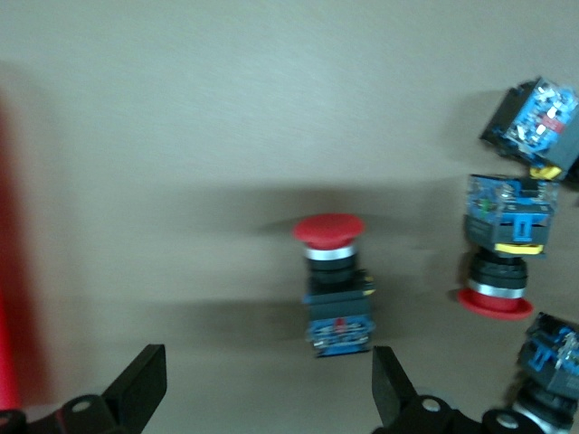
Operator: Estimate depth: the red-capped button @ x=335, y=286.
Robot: 19.6 cm
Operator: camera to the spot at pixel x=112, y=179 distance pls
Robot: 20.9 cm
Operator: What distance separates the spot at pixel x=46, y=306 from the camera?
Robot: 22.4 cm
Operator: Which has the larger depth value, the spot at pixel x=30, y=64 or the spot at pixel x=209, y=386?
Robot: the spot at pixel x=209, y=386
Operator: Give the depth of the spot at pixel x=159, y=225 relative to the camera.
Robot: 21.4 cm
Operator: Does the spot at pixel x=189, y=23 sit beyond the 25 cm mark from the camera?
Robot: no
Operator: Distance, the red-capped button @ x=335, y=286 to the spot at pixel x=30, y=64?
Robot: 21.3 cm
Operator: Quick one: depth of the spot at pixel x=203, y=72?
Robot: 19.7 cm
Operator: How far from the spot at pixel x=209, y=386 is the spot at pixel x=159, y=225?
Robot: 11.5 cm
